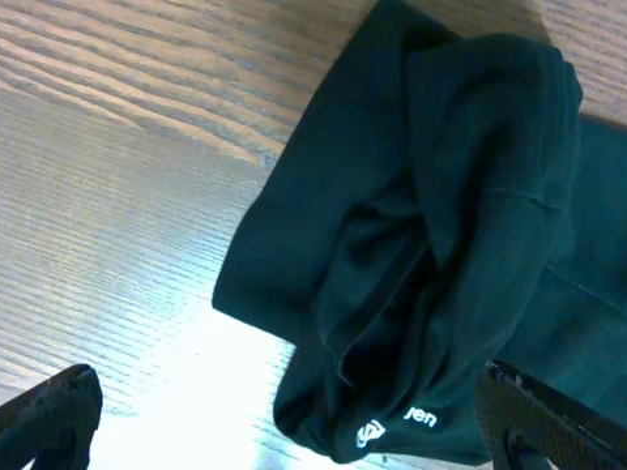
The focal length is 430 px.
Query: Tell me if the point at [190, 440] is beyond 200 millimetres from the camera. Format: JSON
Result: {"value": true}
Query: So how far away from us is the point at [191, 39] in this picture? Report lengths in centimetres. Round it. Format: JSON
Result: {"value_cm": 24}
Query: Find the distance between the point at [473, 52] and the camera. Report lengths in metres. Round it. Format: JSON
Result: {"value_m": 0.23}
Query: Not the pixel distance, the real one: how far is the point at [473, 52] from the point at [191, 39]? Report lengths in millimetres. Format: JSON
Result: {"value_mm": 158}
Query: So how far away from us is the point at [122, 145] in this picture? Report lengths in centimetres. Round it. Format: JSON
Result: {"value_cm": 25}
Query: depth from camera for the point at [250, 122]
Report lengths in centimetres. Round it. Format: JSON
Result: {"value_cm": 25}
